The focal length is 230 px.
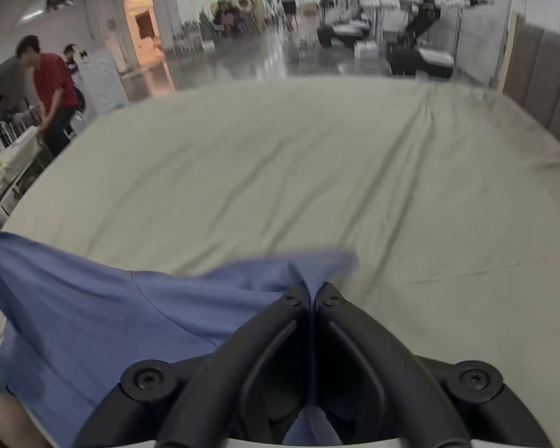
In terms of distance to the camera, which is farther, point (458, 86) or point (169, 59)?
point (169, 59)

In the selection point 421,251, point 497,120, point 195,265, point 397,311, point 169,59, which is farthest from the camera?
point 169,59

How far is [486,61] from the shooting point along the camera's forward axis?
51.93 inches

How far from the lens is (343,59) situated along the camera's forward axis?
2.471m

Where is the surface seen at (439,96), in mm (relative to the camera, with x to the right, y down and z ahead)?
(501, -392, 534)

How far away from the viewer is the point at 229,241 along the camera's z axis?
31.8 centimetres

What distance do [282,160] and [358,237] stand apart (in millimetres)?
208

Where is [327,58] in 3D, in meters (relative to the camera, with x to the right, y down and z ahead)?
(0.604, -2.264, 2.577)

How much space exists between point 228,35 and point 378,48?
4637mm

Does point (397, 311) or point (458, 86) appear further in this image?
point (458, 86)

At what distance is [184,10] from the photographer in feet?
14.369

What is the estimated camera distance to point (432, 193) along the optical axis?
31.3cm

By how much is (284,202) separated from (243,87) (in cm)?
61.2

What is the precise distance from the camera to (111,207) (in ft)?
1.341

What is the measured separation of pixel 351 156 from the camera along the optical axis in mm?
395

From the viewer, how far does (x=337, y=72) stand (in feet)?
6.920

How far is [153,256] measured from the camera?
12.57 inches

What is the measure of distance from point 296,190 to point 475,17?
3120 millimetres

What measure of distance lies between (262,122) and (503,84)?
1.020 metres

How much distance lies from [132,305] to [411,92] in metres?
0.845

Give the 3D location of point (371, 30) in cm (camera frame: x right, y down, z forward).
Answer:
(145.7, -321.4, 272.3)

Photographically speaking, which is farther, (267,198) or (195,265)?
(267,198)

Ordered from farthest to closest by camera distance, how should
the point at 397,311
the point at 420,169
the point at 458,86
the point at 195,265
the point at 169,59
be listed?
the point at 169,59 → the point at 458,86 → the point at 420,169 → the point at 195,265 → the point at 397,311
